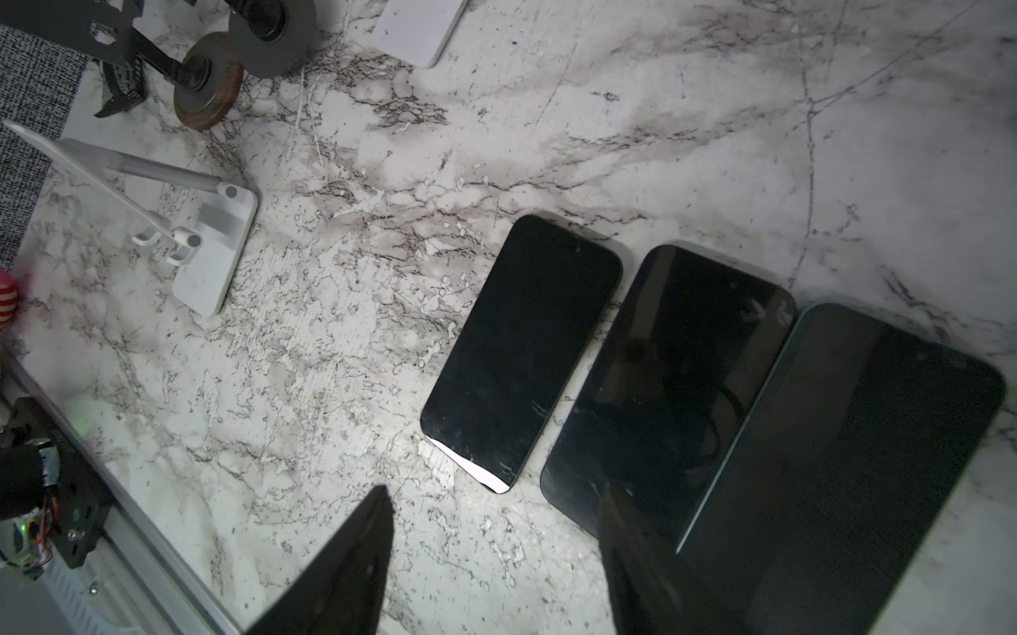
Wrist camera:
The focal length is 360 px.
[request] Tell me the coordinates of the phone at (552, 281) in the camera's frame of reference, where the axes are x right, y down, z forward, in inches.
[reply] (1.3, -0.5, 8.1)
